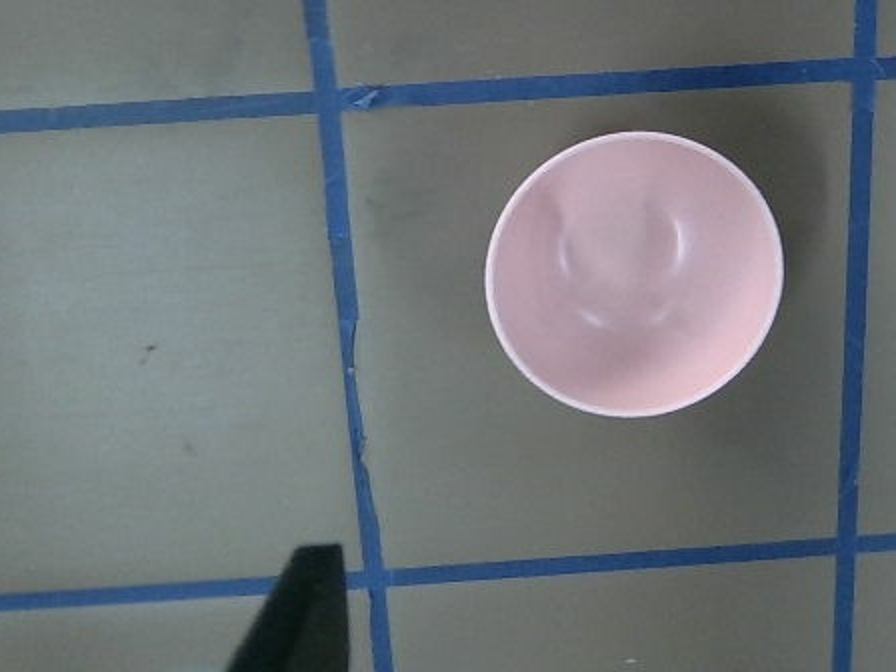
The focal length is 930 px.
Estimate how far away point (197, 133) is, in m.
0.40
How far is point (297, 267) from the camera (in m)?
0.42
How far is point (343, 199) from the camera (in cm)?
41.3
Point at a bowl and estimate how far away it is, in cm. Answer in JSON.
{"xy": [633, 275], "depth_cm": 42.0}
